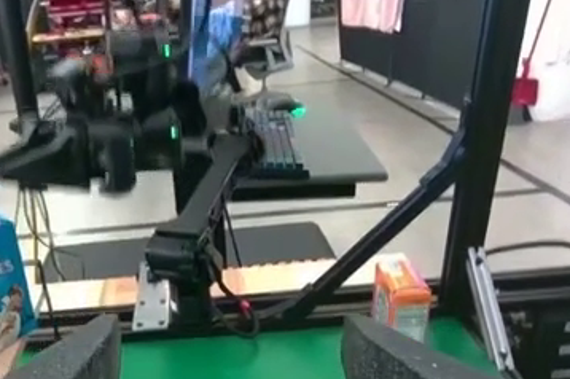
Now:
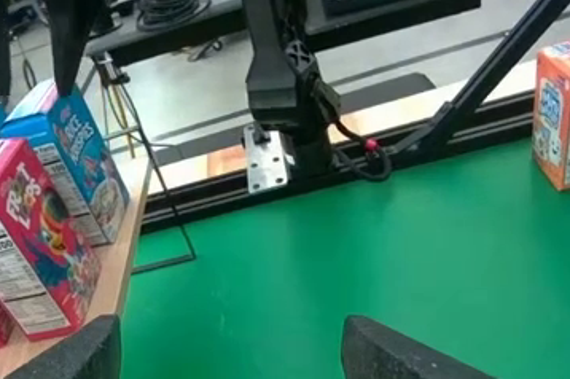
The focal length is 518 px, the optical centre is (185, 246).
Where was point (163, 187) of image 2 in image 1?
[49, 308]
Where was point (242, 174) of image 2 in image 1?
[130, 309]
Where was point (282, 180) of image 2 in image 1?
[164, 323]
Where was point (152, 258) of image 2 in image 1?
hidden
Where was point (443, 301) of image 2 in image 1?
out of view
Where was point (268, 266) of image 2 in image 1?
out of view
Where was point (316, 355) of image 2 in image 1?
out of view
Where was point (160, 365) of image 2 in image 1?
out of view
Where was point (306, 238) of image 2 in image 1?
out of view
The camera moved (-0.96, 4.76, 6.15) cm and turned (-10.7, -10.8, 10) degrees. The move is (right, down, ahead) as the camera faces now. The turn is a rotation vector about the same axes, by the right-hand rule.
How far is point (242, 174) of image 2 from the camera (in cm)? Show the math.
In image 1: (130, 309)
Lens distortion: small
With the camera's turn undone = (130, 309) rotated by (10.7, 10.8, -10) degrees = (231, 212)
Shift in y = 212 - 174 = 38 px
Pixels from centre = 212 - 246 = -34 px
Depth = (focal length * move down - pixels from centre * move ahead) / shift = (518 * 4.76 - (-34) * 6.15) / 38 = (2465.68 - (-209.1)) / 38 = 2674.78 / 38 = 70.4 cm
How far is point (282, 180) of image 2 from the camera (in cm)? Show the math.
In image 1: (164, 323)
Lens distortion: small
With the camera's turn undone = (164, 323) rotated by (10.7, 10.8, -10) degrees = (267, 220)
Shift in y = 220 - 180 = 40 px
Pixels from centre = 220 - 246 = -26 px
Depth = (focal length * move down - pixels from centre * move ahead) / shift = (518 * 4.76 - (-26) * 6.15) / 40 = (2465.68 - (-159.9)) / 40 = 2625.58 / 40 = 65.6 cm
